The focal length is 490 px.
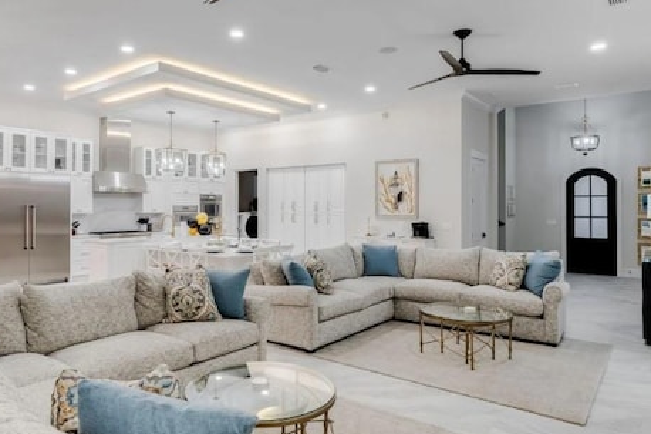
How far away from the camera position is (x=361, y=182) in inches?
344

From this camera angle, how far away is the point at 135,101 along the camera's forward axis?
6.94 meters

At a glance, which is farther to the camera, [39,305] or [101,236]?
[101,236]

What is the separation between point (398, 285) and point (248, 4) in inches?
132

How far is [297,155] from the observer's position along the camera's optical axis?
9503 millimetres

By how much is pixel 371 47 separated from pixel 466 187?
3268 millimetres

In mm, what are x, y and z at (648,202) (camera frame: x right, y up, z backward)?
(3078, 144, -5030)

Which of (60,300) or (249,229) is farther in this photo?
(249,229)

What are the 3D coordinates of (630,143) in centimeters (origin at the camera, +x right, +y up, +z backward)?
(538, 133, -926)

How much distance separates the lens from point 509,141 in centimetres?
1014

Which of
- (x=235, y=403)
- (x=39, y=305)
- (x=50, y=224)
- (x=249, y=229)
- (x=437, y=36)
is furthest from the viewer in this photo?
(x=249, y=229)

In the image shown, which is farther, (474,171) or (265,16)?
(474,171)

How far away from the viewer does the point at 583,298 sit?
739 cm

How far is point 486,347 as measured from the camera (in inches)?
186

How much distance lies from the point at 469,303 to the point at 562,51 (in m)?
3.10

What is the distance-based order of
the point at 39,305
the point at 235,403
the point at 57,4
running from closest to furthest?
the point at 235,403
the point at 39,305
the point at 57,4

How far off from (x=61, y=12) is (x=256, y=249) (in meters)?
3.41

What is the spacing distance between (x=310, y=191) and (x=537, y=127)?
4.71m

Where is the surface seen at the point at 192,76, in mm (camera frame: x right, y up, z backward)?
(-1705, 1800, -6075)

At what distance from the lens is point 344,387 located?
143 inches

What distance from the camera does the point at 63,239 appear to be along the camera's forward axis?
726 centimetres

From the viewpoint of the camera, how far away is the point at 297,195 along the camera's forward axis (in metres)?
9.58

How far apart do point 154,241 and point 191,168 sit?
1.88m
